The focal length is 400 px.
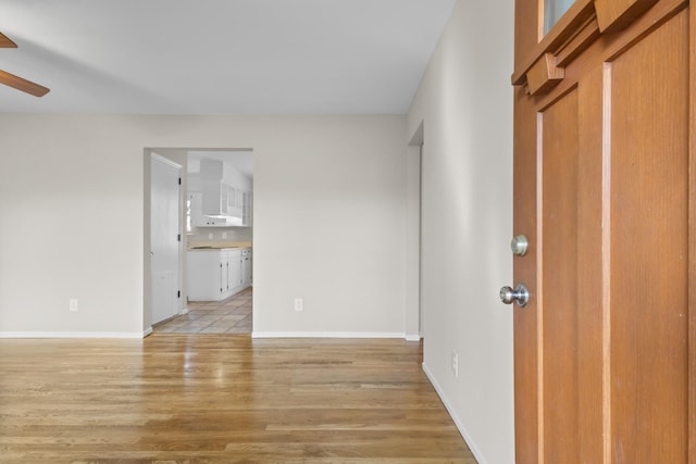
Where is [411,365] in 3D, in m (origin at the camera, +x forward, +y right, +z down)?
(3.21, 0.51, 1.07)

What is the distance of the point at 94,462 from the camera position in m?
1.85

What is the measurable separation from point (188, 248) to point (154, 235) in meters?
2.54

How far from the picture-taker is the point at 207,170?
23.0ft

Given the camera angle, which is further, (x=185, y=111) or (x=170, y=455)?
(x=185, y=111)

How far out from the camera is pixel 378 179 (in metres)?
4.16

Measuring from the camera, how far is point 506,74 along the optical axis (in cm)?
149

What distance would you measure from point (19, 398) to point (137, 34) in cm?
244

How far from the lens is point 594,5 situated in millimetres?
672

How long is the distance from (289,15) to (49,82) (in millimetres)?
2351

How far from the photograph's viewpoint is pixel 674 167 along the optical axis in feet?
1.79

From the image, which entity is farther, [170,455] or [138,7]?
[138,7]

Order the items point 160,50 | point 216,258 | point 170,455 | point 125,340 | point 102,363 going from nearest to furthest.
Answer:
point 170,455, point 160,50, point 102,363, point 125,340, point 216,258

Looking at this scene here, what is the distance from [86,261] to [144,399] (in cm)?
222

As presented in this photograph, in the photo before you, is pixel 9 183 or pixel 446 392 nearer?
pixel 446 392

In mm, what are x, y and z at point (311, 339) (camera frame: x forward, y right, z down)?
(4039, -368, 1089)

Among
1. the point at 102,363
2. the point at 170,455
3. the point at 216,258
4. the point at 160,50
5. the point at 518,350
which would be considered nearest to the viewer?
the point at 518,350

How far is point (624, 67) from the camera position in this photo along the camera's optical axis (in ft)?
2.06

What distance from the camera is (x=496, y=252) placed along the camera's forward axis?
1596mm

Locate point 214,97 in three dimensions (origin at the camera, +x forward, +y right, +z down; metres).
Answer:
(3.64, -1.21, -1.23)

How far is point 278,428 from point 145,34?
2520 millimetres

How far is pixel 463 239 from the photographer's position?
6.75 ft

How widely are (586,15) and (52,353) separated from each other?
173 inches
